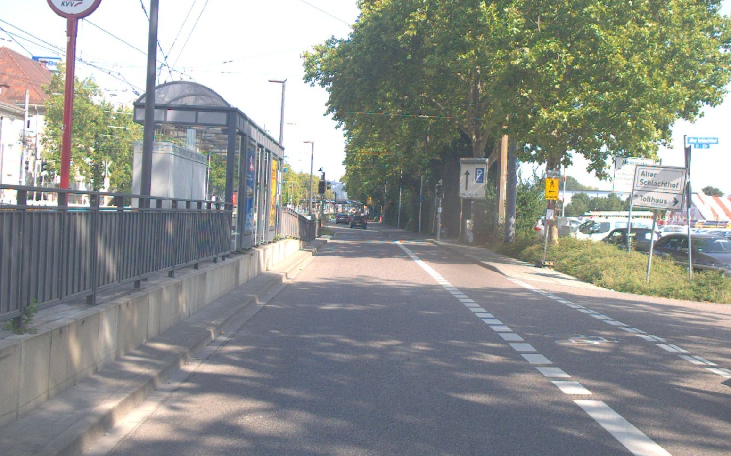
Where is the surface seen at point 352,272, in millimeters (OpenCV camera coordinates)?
(-308, 1035, 18513)

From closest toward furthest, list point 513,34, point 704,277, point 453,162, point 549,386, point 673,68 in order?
point 549,386 < point 704,277 < point 513,34 < point 673,68 < point 453,162

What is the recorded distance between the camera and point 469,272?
63.2 feet

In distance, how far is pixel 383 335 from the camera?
912 centimetres

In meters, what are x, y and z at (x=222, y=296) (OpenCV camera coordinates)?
(-2.19, 1.01, 11.77)

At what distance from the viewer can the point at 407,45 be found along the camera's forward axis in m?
36.3

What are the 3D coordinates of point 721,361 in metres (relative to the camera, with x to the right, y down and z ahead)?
(3.79, 1.35, 8.04)

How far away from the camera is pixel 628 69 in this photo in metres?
20.6

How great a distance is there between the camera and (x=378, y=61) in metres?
37.3

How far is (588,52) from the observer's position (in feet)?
82.5

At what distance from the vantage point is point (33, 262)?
540cm

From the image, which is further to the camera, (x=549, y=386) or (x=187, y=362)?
(x=187, y=362)

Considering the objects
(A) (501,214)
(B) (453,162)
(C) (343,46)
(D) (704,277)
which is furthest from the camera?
(B) (453,162)

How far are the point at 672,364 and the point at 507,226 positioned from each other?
25.9 meters

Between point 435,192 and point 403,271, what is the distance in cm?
3403

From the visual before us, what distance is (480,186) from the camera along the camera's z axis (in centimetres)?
3929

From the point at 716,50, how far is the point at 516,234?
13.1 metres

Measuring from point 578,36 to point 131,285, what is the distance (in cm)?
2292

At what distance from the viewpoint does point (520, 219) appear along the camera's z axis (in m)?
35.7

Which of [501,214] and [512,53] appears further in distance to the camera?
[501,214]

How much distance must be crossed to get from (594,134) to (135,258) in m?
18.9

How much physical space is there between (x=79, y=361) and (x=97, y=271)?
101 centimetres

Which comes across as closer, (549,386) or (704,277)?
(549,386)
